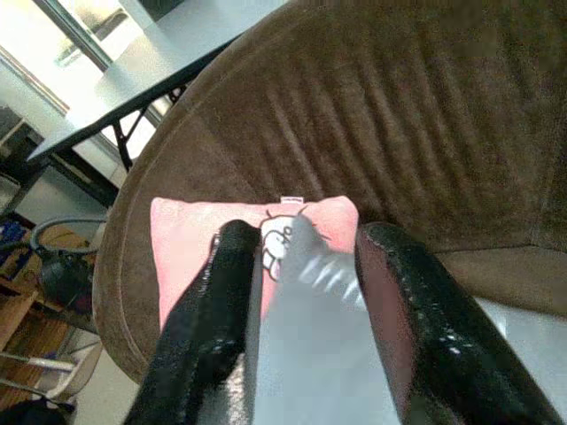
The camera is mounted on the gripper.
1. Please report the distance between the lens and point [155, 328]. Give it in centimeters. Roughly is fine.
approx. 48 cm
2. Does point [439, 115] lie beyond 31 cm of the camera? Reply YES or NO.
YES
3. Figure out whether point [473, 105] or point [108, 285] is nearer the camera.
point [473, 105]
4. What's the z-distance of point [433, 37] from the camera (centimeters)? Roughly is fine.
approx. 39 cm
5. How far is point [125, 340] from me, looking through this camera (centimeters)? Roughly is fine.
approx. 49 cm
